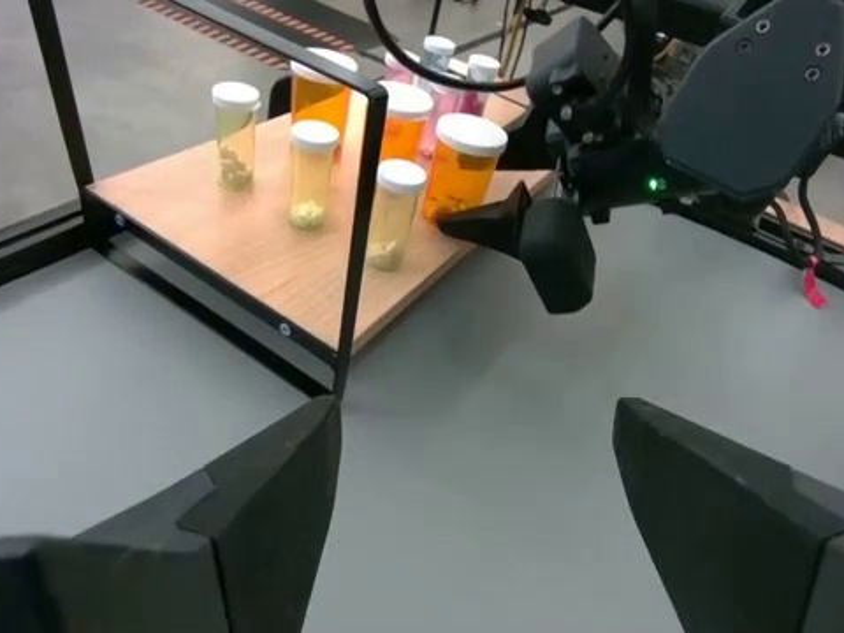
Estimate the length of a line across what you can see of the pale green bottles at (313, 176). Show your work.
Physical span ≈ 6.5 cm
Edge pixels: (313, 229), (315, 120)
Span in pixels = √((315 − 313)² + (229 − 120)²) = 109 px
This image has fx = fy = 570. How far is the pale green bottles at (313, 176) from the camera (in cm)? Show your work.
Distance from the camera = focal length × physical span / span in pixels = 570 × 6.5 / 109 = 34.0 cm
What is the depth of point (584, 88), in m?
0.286
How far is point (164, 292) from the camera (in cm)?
35.4
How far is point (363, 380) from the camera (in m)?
0.337
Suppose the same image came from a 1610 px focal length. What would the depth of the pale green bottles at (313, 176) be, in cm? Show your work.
Distance from the camera = focal length × physical span / span in pixels = 1610 × 6.5 / 109 = 96.0 cm
